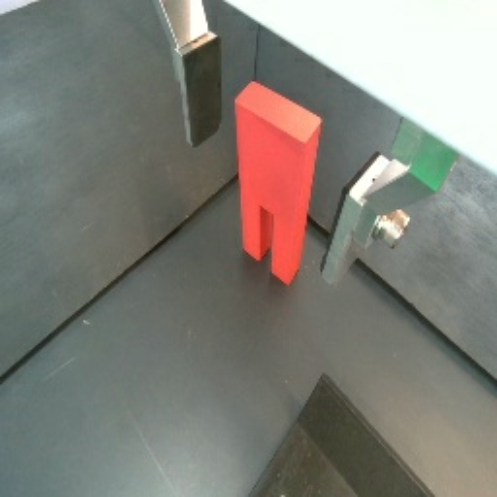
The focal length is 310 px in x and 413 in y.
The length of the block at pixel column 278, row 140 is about 14.8 centimetres.
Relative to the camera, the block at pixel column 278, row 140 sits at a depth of 22.7 centimetres.
